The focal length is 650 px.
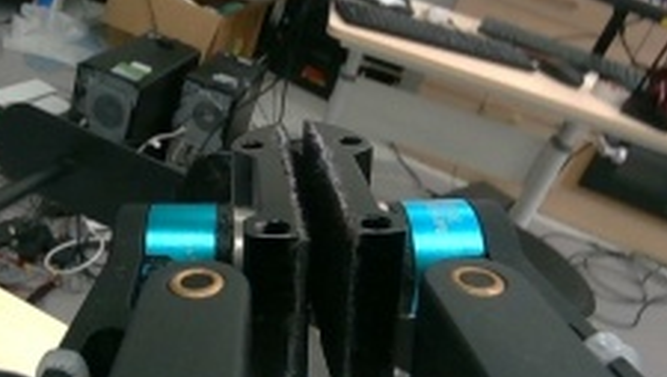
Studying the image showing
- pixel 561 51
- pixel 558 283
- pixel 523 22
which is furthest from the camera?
pixel 523 22

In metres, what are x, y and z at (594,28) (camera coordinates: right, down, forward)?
(0.816, -0.515, 2.185)

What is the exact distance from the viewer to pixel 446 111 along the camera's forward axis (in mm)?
1764

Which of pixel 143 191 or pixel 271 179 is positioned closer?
pixel 271 179

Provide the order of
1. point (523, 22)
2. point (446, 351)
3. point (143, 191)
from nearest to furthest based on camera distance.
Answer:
point (446, 351)
point (143, 191)
point (523, 22)

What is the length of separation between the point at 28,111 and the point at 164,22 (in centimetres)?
238.0

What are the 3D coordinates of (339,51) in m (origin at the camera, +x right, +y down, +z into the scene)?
(0.015, -0.549, 2.601)

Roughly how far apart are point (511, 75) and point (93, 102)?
0.909 meters

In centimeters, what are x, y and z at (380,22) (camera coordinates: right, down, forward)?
(9.1, -33.7, 132.1)

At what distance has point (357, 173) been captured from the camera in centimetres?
9.5

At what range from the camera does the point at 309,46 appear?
2654mm

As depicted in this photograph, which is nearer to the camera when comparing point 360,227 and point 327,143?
point 360,227

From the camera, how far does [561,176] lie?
2451 mm

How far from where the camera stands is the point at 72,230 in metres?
1.447

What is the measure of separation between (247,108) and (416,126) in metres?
0.454

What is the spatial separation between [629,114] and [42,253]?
4.092ft

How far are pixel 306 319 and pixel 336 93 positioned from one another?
1630mm

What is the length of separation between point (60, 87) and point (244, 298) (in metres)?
2.231

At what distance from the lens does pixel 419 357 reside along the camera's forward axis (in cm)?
7.6

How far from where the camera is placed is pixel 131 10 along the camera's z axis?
95.40 inches

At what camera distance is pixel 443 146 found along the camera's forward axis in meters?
1.813

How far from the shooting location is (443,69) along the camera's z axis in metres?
1.252

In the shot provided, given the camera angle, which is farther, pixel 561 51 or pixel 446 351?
pixel 561 51
